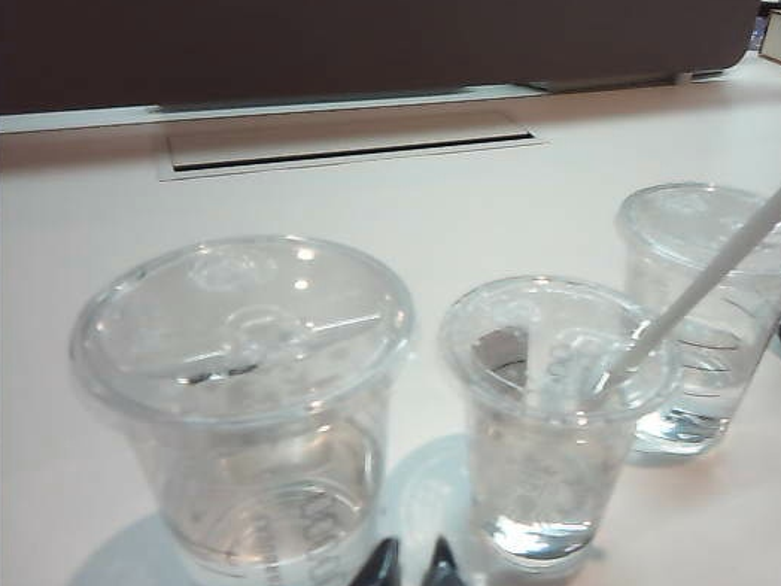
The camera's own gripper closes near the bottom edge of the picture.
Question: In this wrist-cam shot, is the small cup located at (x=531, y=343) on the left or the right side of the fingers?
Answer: right

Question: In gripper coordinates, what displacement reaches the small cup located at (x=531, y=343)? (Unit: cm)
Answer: right by 2.7 centimetres, then down by 6.8 centimetres, then forward by 16.0 centimetres

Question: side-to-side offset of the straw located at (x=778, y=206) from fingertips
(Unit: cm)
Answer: right by 10.1 centimetres

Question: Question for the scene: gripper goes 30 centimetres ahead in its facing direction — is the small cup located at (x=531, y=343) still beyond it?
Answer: no

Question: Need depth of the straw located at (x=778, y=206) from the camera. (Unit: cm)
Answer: 21.4 centimetres

